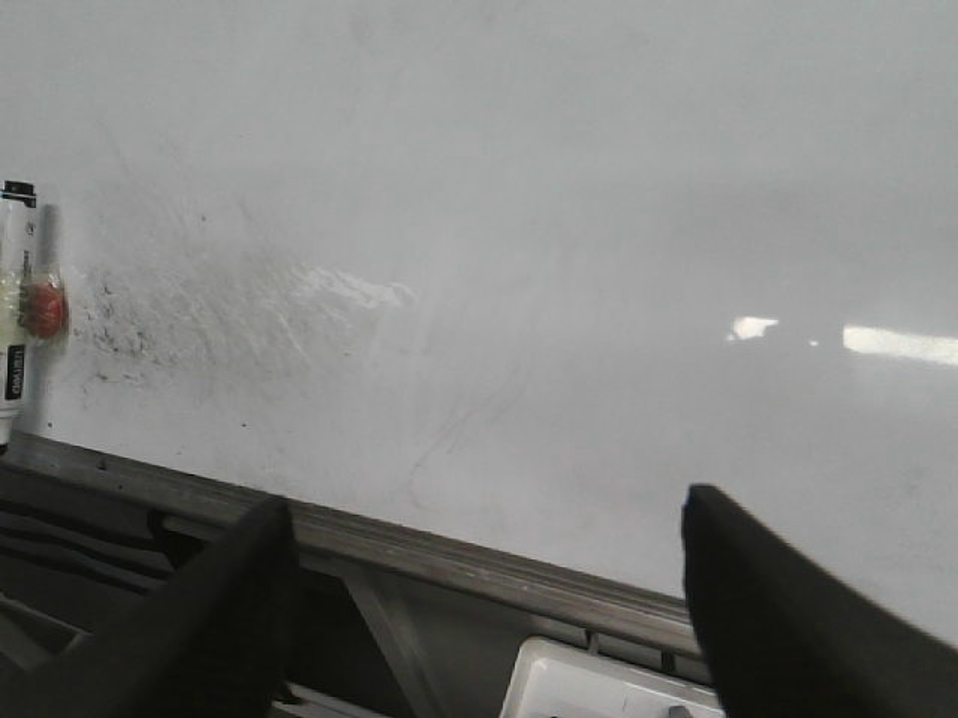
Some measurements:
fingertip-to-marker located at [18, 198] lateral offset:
Left: 228 millimetres.
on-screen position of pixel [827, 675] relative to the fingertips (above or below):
Below.
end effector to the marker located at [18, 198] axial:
273 millimetres.
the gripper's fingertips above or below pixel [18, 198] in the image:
Below.
